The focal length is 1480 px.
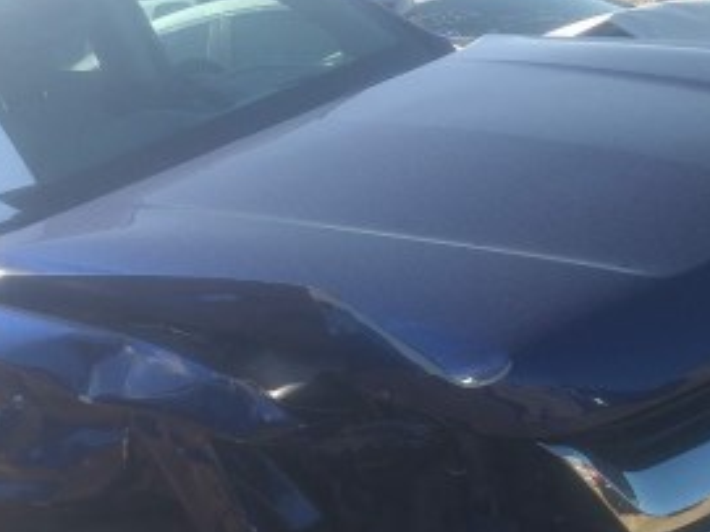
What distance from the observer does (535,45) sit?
369cm

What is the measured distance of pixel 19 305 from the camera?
8.55ft

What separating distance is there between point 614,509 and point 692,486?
0.41ft

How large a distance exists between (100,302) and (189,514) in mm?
431

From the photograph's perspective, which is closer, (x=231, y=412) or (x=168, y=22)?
(x=231, y=412)

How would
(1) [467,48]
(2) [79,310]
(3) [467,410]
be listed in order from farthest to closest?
(1) [467,48]
(2) [79,310]
(3) [467,410]

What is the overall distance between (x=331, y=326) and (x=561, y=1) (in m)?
5.21

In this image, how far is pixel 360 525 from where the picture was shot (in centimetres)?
213

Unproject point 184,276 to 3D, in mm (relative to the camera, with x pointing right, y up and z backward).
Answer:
(-280, -17, -2425)

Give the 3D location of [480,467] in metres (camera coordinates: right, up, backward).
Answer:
(0.18, -0.29, -2.11)

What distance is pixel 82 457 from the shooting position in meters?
2.41

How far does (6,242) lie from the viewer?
2.90m

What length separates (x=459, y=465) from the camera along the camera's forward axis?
212 cm

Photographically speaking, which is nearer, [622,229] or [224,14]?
[622,229]

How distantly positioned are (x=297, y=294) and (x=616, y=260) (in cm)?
49

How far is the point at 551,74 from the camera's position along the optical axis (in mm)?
3350

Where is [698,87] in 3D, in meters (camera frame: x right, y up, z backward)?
(0.69, 0.36, -3.12)

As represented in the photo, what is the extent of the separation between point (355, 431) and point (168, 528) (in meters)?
0.43

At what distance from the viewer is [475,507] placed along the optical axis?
2116mm

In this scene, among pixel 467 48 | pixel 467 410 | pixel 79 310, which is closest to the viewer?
pixel 467 410

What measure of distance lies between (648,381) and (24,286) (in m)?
1.13

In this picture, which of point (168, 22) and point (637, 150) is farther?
point (168, 22)

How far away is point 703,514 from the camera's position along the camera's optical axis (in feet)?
7.00
